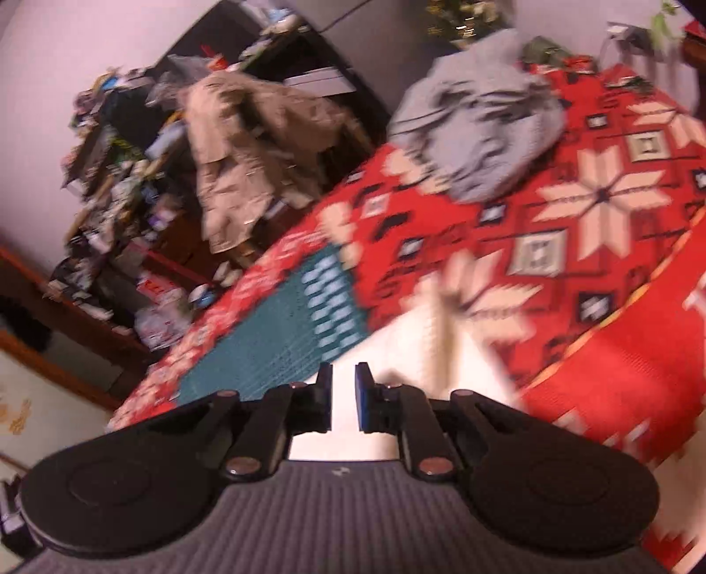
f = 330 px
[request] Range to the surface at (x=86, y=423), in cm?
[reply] Maybe 138.8 centimeters.
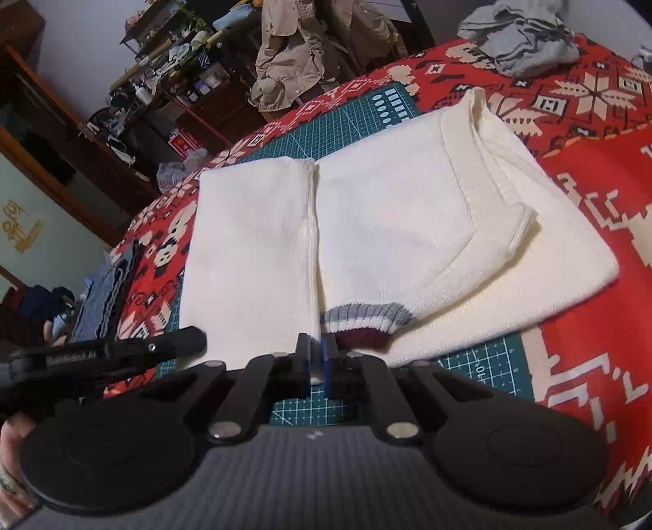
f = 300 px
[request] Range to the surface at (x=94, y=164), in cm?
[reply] Maybe 218.4 centimeters.
